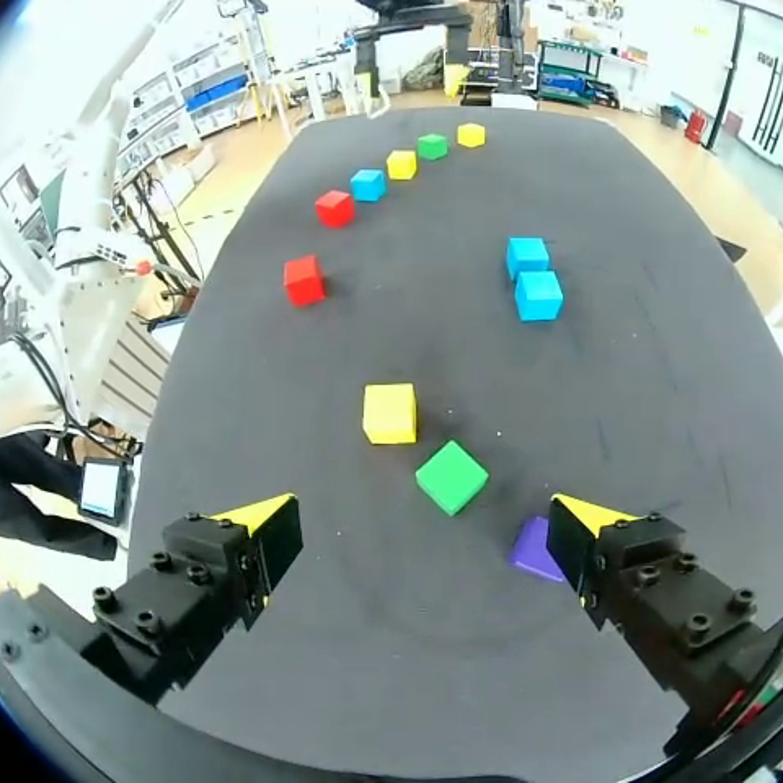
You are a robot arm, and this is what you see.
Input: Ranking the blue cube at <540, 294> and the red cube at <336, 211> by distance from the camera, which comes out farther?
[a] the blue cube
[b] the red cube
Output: b
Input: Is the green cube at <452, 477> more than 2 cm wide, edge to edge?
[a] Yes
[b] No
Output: a
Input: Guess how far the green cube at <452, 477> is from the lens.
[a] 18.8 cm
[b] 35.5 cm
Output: a
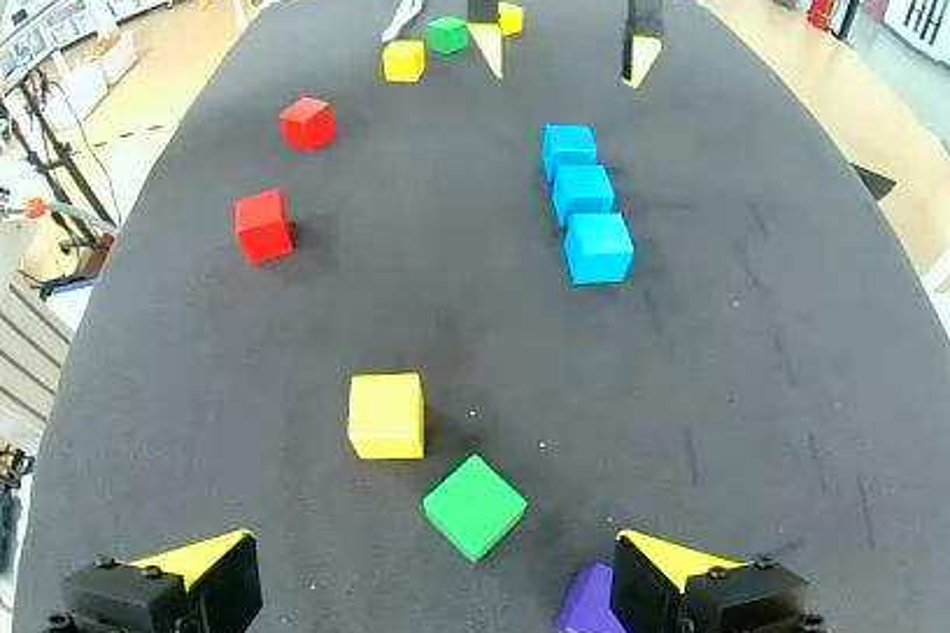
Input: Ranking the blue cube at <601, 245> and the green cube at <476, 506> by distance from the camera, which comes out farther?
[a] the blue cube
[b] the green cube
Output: a
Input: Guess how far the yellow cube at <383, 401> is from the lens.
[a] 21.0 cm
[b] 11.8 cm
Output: a
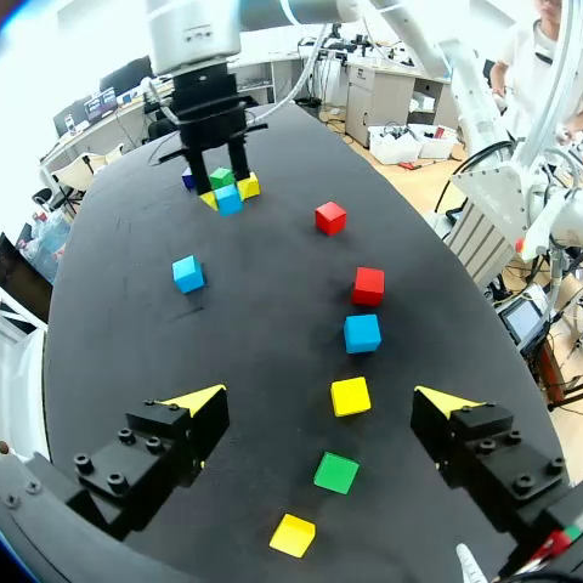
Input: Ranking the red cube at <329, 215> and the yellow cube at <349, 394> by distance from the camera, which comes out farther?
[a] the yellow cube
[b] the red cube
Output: b
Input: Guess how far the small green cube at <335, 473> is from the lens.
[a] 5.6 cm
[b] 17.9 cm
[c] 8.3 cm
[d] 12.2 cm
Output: b
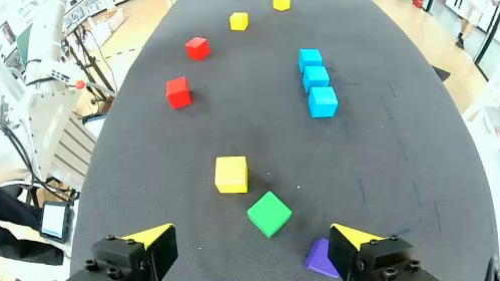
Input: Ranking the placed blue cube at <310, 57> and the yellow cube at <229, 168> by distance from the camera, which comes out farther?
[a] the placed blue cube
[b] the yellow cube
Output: a
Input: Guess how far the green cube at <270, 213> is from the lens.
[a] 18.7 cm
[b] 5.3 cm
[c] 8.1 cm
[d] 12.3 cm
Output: a
